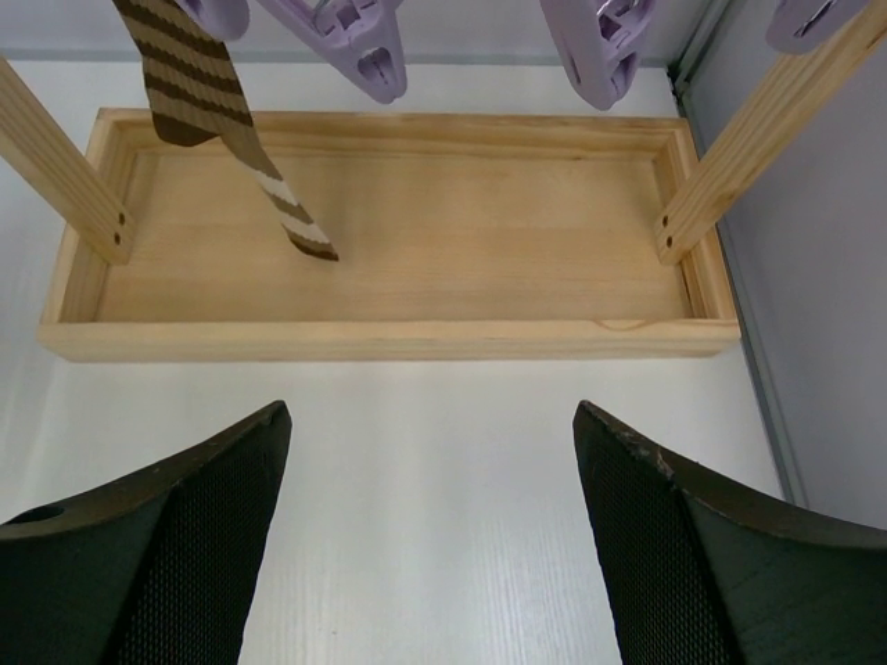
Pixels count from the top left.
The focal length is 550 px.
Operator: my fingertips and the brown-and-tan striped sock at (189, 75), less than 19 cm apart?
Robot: No.
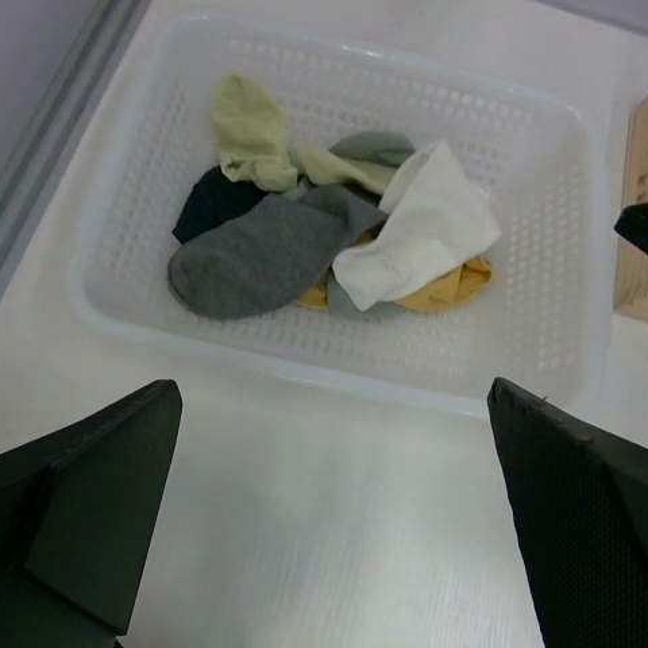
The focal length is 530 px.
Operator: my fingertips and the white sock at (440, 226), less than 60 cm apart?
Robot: Yes.
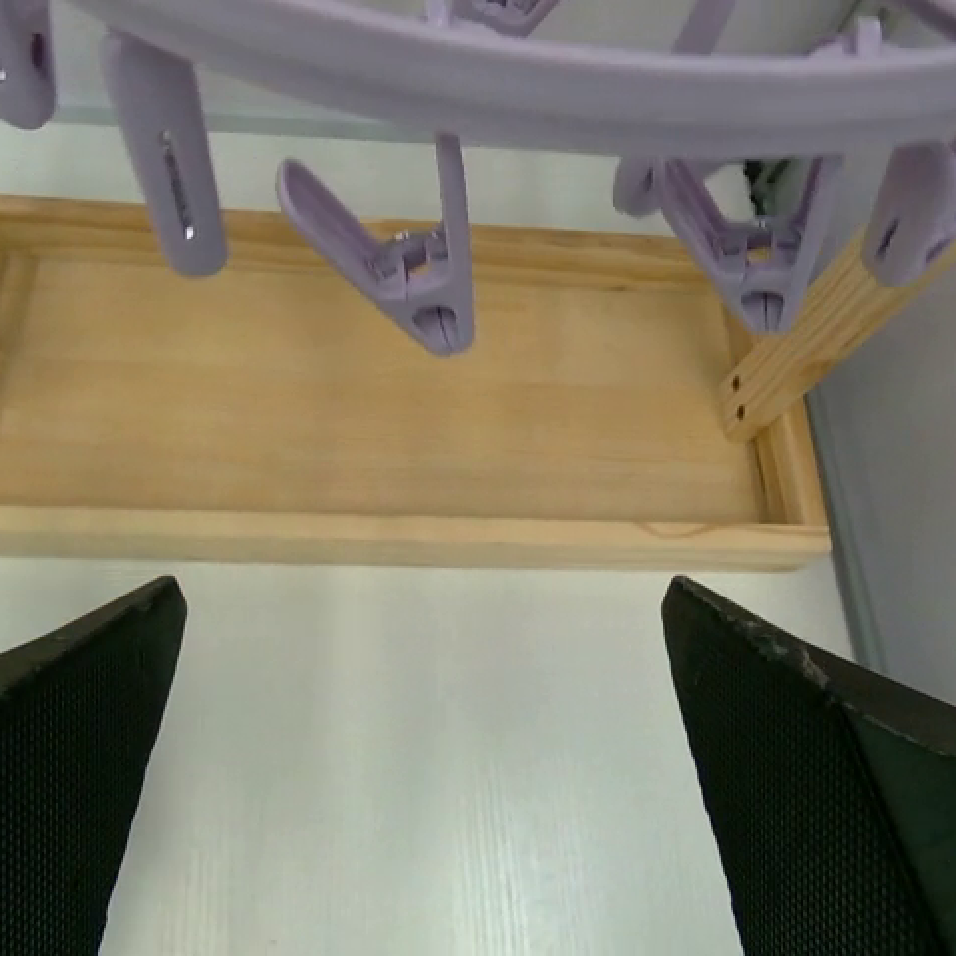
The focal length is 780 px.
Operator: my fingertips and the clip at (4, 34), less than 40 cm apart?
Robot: Yes.
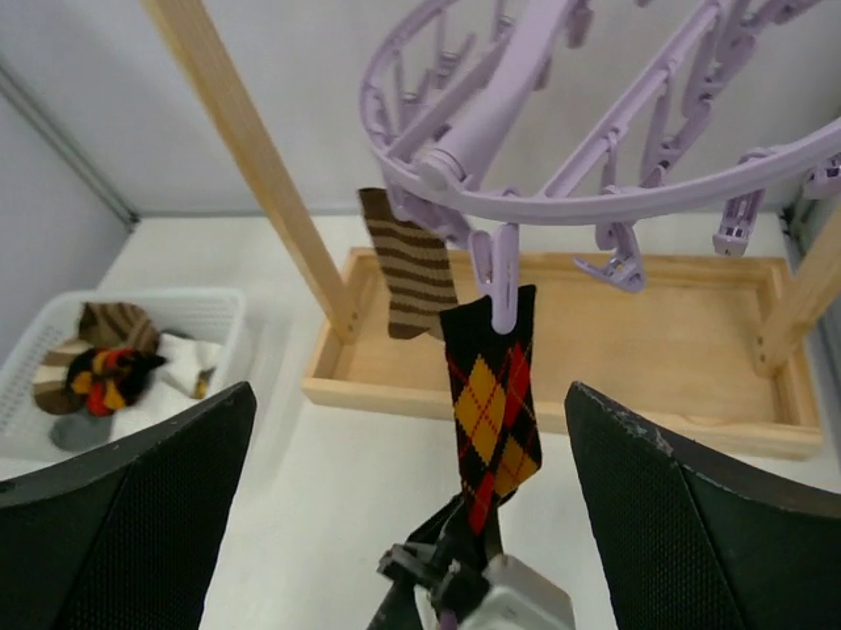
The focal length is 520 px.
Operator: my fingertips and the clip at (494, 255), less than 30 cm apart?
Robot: Yes.
